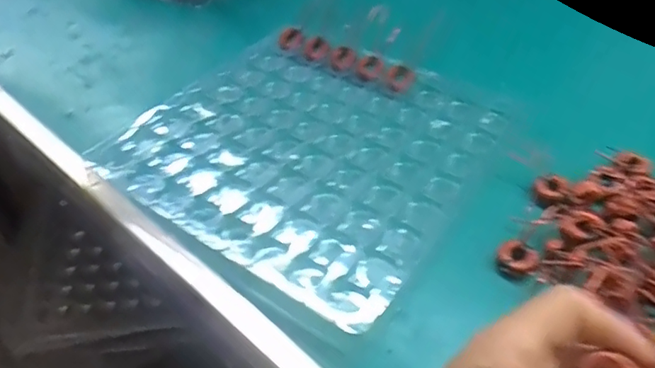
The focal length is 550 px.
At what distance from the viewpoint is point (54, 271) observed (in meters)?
0.839

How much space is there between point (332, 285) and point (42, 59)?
459 millimetres

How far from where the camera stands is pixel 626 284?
0.367m

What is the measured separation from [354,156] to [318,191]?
0.050 meters

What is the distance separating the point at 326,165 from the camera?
46.6 cm

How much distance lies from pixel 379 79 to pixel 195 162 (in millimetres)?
203

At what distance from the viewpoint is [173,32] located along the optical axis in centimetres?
68.6

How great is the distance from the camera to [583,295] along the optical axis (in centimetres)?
24.1

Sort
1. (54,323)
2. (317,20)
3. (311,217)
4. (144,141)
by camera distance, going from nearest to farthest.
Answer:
(311,217)
(144,141)
(317,20)
(54,323)

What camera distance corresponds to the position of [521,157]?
1.521ft

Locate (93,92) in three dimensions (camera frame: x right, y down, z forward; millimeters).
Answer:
(-241, -94, 565)

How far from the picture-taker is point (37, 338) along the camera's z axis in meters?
0.788

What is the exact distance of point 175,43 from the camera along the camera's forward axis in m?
0.675

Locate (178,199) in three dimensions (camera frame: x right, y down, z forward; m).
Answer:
(-0.119, 0.012, 0.440)

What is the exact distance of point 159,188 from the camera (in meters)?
0.448

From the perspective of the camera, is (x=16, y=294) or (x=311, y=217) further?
(x=16, y=294)

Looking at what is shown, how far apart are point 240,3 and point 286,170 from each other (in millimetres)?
365

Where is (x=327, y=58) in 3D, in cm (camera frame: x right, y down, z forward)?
(0.0, -13.1, 57.8)

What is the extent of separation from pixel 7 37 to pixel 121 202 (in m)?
0.414

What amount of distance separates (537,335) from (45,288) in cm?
78.8

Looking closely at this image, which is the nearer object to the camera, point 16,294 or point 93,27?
point 93,27

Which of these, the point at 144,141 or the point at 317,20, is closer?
the point at 144,141

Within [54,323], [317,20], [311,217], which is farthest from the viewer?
[54,323]
